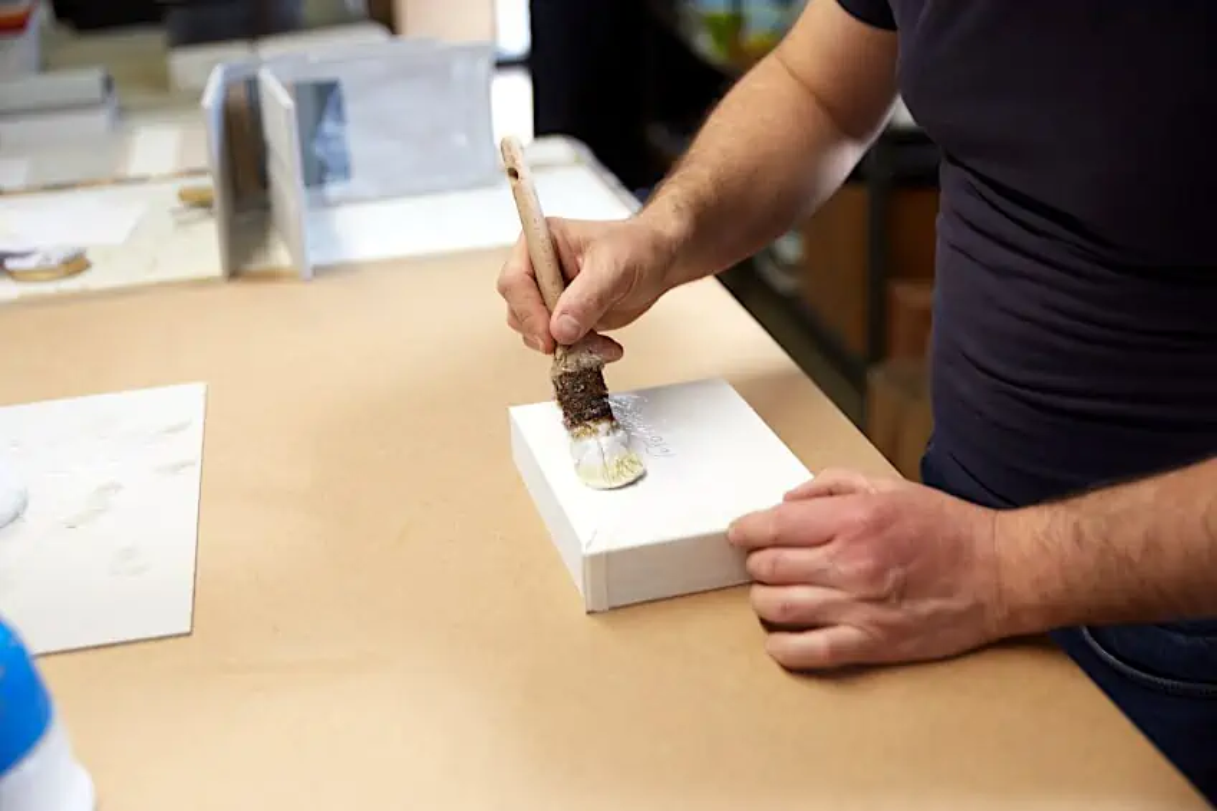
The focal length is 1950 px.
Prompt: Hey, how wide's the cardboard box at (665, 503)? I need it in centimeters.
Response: About 15.0 cm.

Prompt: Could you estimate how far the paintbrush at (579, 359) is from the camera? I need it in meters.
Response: About 1.198 m.

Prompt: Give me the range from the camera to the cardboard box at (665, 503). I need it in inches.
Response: About 44.1 in.

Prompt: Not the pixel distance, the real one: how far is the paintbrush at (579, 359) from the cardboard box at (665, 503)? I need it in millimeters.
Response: About 125 mm.

